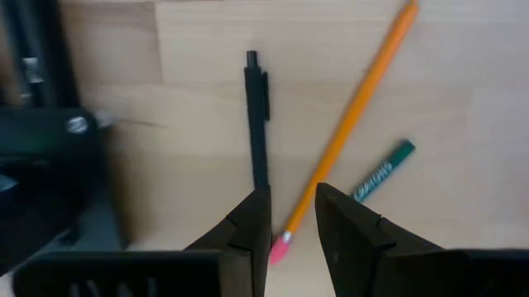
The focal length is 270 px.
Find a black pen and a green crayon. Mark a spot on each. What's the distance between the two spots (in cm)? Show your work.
Black pen: pixel (257, 124), depth ~ 16.8 cm
Green crayon: pixel (382, 172), depth ~ 17.4 cm
Difference in the image plane ~ 8.7 cm
Depth difference = 17.4 - 16.8 = 0.6 cm
Straight-line distance = sqrt(difference in the image plane**2 + depth difference**2) = sqrt(8.7**2 + 0.6**2) = 8.7 cm
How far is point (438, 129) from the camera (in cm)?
16.7
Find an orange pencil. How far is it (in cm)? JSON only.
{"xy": [355, 107], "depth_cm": 16.2}
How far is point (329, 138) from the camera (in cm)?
17.2
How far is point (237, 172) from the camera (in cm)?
18.3
